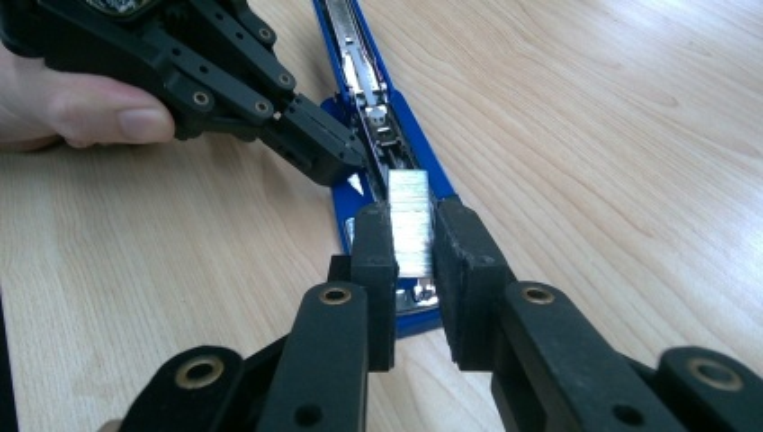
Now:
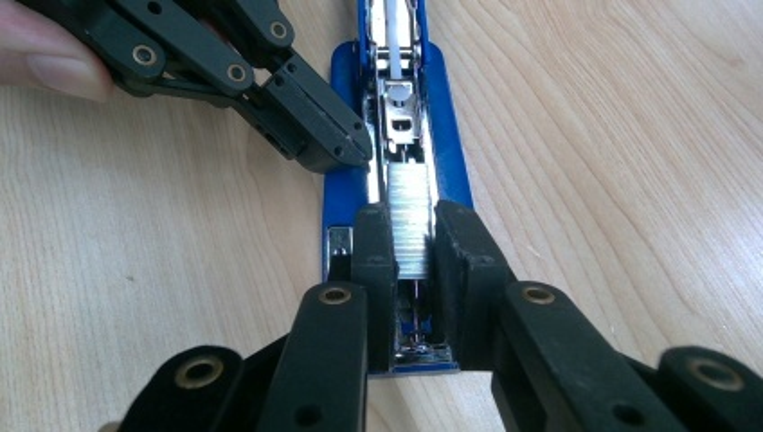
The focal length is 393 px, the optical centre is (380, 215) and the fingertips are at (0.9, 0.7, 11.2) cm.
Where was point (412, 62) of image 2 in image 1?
[382, 95]
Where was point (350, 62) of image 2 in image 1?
[333, 110]
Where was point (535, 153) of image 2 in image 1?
[493, 152]
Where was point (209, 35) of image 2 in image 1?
[240, 84]
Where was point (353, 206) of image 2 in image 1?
[357, 208]
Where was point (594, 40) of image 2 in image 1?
[511, 69]
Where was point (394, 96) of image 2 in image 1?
[374, 115]
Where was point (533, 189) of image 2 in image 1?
[512, 187]
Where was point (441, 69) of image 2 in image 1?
[404, 104]
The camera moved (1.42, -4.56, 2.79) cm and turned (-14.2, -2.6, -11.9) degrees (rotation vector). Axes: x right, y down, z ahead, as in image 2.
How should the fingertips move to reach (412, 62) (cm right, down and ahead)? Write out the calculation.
Same point in image 1: (382, 95)
Lens distortion: small
Corrected for the turn = (382, 95) rotated by (14.2, 2.6, 11.9) degrees = (440, -17)
Shift in y = -17 - 62 = -79 px
Pixels from centre = -17 - 215 = -232 px
Depth = (focal length * move down - pixels from centre * move ahead) / shift = (393 * (-4.56) - (-232) * 2.79) / (-79) = (-1792.08 - (-647.28)) / (-79) = -1144.8 / (-79) = 14.5 cm
Right of the camera = (x - centre x) * depth / focal length = (412 - 380) * 14.5 / 393 = 1.2 cm
Down from the camera = (y - centre y) * depth / focal length = (62 - 215) * 14.5 / 393 = -5.6 cm
From the fingertips = (right, down, depth) - fingertips = (1.2, -5.6, 14.5) - (0.9, 0.7, 11.2) = (0.3, -6.3, 3.3) cm
Between the fingers? no
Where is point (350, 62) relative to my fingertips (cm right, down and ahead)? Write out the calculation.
Same point in image 1: (333, 110)
Lens distortion: small
Corrected for the turn = (333, 110) rotated by (14.2, 2.6, 11.9) degrees = (383, -10)
Shift in y = -10 - 62 = -72 px
Pixels from centre = -10 - 215 = -225 px
Depth = (focal length * move down - pixels from centre * move ahead) / shift = (393 * (-4.56) - (-225) * 2.79) / (-72) = (-1792.08 - (-627.75)) / (-72) = -1164.33 / (-72) = 16.2 cm
Right of the camera = (x - centre x) * depth / focal length = (350 - 380) * 16.2 / 393 = -1.2 cm
Down from the camera = (y - centre y) * depth / focal length = (62 - 215) * 16.2 / 393 = -6.3 cm
From the fingertips = (right, down, depth) - fingertips = (-1.2, -6.3, 16.2) - (0.9, 0.7, 11.2) = (-2.1, -7.0, 5.0) cm
Between the fingers? no
